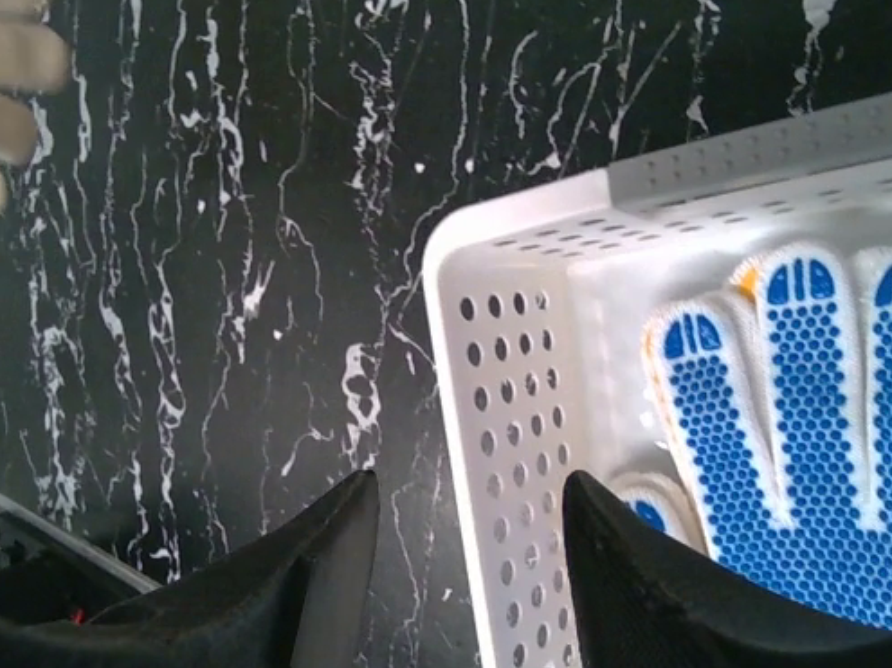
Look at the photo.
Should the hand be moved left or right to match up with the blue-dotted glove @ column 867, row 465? right
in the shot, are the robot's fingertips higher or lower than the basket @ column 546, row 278 lower
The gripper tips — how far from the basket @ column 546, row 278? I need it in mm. 137 mm
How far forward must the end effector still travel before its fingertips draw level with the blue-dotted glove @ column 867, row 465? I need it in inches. 1.5 in
